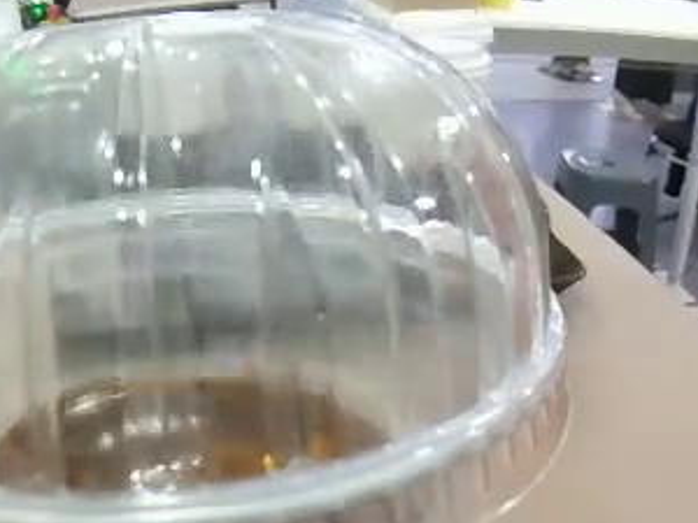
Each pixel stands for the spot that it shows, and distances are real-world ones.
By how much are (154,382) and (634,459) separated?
43.5cm

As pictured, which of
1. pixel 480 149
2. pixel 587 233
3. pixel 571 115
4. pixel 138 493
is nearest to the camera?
pixel 138 493

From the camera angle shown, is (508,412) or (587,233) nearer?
(508,412)

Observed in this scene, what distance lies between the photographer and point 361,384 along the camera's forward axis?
0.261 ft

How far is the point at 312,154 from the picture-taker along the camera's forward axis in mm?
82

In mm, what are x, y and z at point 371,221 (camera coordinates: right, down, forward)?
(2, -4, 82)

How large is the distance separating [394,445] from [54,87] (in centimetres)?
4.9

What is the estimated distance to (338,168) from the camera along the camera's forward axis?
0.08 metres

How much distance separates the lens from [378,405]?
0.08 m

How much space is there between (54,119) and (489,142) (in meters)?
0.05

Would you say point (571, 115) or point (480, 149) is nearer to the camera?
point (480, 149)

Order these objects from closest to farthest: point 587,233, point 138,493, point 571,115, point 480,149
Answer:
1. point 138,493
2. point 480,149
3. point 587,233
4. point 571,115

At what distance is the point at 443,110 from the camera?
0.300 ft

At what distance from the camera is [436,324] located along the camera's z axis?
8.3cm

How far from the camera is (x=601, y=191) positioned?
90.71 inches

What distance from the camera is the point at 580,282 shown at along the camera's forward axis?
0.65 m

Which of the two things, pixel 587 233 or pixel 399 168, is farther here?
pixel 587 233

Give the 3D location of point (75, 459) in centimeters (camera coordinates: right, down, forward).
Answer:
(-2.5, 1.8, 7.3)

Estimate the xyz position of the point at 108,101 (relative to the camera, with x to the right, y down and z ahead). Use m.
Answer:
(-0.023, -0.016, 0.081)

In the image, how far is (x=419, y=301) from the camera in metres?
0.08

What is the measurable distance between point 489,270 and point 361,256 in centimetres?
1.5

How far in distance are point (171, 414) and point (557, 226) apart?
0.70 metres

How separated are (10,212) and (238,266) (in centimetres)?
2.3
